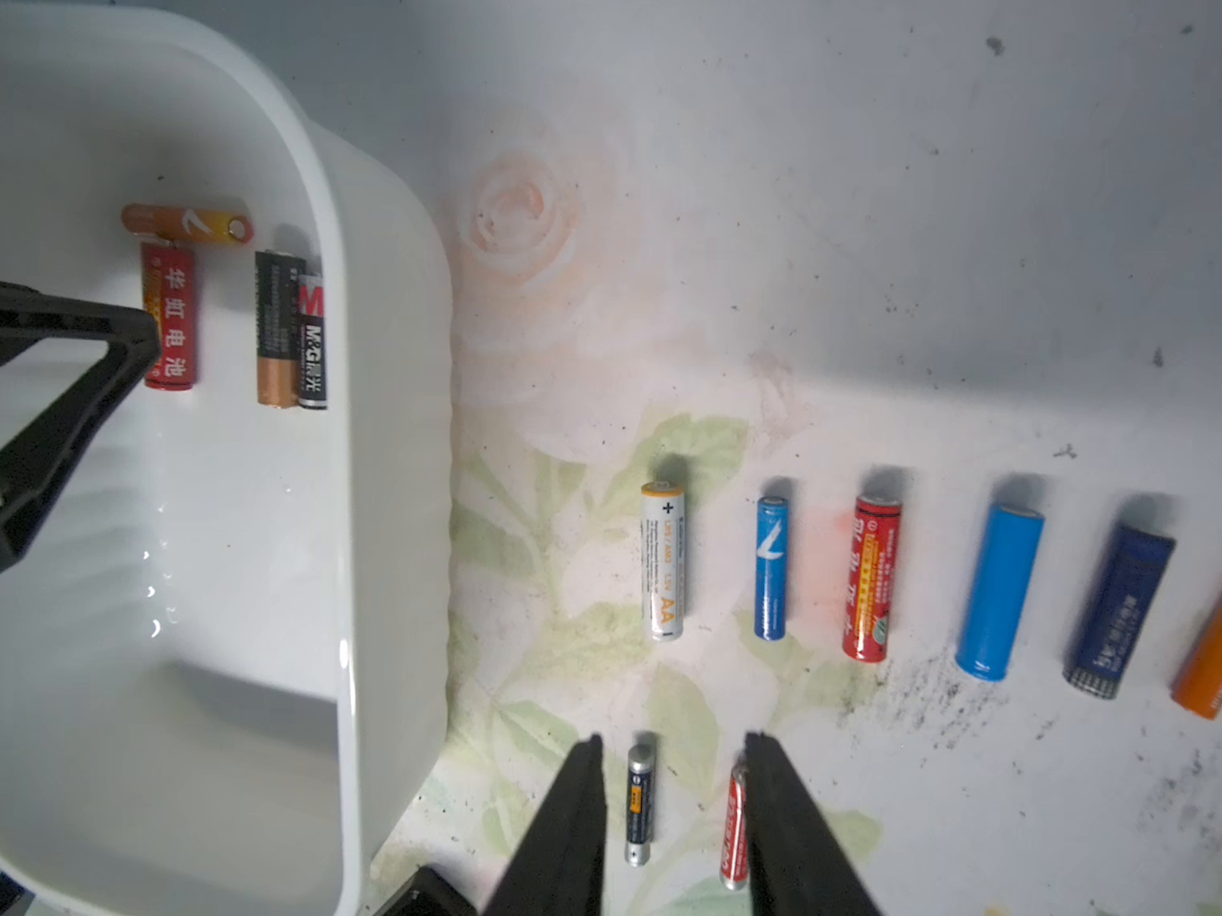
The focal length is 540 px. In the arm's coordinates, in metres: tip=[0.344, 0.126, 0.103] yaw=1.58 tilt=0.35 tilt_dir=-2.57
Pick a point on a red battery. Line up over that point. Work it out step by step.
Red battery: pixel (875, 527)
Where the gripper would land: (714, 562)
Error right in the picture ≈ 0.048 m
Error up in the picture ≈ 0.018 m
Picture right, in the arm's axes = (cos(yaw), sin(yaw)) = (cos(1.58), sin(1.58)) = (-0.009, 1.000)
Picture up, in the arm's axes = (-sin(yaw), cos(yaw)) = (-1.000, -0.009)
Move = error right × picture right + error up × picture up = 0.048 × (-0.009, 1.000) + 0.018 × (-1.000, -0.009) = (-0.018, 0.048) m
Goal = tip + move = (0.344, 0.126) + (-0.018, 0.048) = (0.326, 0.174) m
Distance to move = √((-0.018)² + 0.048²) = 0.051 m
Already lined up (within 0.02 m)? 0.051 ≥ 0.02, so no
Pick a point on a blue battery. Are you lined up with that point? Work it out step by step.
Blue battery: pixel (1014, 527)
Where the gripper would land: (714, 562)
Error right in the picture ≈ 0.086 m
Error up in the picture ≈ 0.020 m
Picture right, in the arm's axes = (cos(yaw), sin(yaw)) = (cos(1.58), sin(1.58)) = (-0.009, 1.000)
Picture up, in the arm's axes = (-sin(yaw), cos(yaw)) = (-1.000, -0.009)
Move = error right × picture right + error up × picture up = 0.086 × (-0.009, 1.000) + 0.020 × (-1.000, -0.009) = (-0.021, 0.086) m
Goal = tip + move = (0.344, 0.126) + (-0.021, 0.086) = (0.323, 0.212) m
Distance to move = √((-0.021)² + 0.086²) = 0.089 m
Lined up (within 0.02 m)? 0.089 ≥ 0.02, so no
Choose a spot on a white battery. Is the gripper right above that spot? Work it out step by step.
White battery: pixel (662, 494)
Where the gripper would land: (714, 562)
Error right in the picture ≈ -0.016 m
Error up in the picture ≈ 0.024 m
Picture right, in the arm's axes = (cos(yaw), sin(yaw)) = (cos(1.58), sin(1.58)) = (-0.009, 1.000)
Picture up, in the arm's axes = (-sin(yaw), cos(yaw)) = (-1.000, -0.009)
Move = error right × picture right + error up × picture up = -0.016 × (-0.009, 1.000) + 0.024 × (-1.000, -0.009) = (-0.024, -0.016) m
Goal = tip + move = (0.344, 0.126) + (-0.024, -0.016) = (0.320, 0.110) m
Distance to move = √((-0.024)² + (-0.016)²) = 0.029 m
Lined up (within 0.02 m)? 0.029 ≥ 0.02, so no
